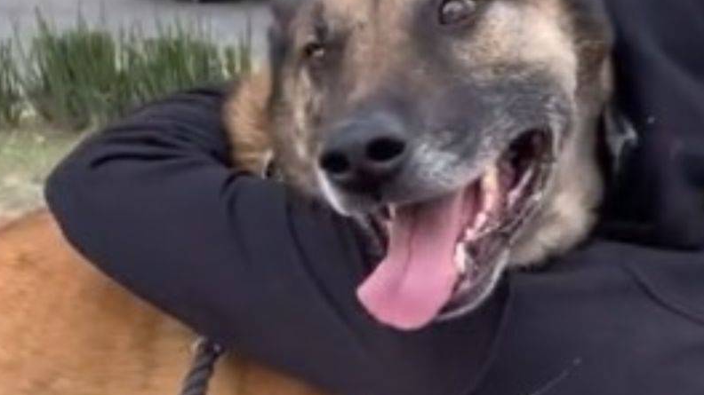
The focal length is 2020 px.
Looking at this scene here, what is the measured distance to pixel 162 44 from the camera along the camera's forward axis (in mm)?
7819

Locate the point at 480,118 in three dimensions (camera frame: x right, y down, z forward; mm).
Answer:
(137, -84, 2146)

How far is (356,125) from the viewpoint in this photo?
2050 mm

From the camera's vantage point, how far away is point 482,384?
210 cm

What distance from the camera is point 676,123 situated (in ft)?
7.15

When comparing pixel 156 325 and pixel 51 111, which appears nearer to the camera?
pixel 156 325

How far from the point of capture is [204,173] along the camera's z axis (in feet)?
7.67

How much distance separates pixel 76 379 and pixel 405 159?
635mm

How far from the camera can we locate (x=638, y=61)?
2.23 meters

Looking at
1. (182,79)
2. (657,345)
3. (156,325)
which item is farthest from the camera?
(182,79)

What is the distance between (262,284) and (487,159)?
0.29 meters

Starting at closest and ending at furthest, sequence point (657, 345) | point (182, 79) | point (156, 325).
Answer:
point (657, 345) → point (156, 325) → point (182, 79)

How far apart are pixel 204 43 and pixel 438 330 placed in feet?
19.1

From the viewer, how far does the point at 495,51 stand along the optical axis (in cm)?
226

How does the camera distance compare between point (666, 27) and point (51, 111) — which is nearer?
point (666, 27)

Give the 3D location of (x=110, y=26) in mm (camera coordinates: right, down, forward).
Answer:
(-1188, -844, 9889)

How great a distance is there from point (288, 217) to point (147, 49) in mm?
5685

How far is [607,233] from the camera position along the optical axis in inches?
89.4

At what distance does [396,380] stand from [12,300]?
1.93 ft

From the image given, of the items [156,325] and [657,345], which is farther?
[156,325]

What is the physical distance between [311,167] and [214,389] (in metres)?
0.33

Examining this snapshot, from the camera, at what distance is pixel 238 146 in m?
2.51

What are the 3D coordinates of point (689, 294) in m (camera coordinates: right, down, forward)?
(0.36, 0.10, 2.18)
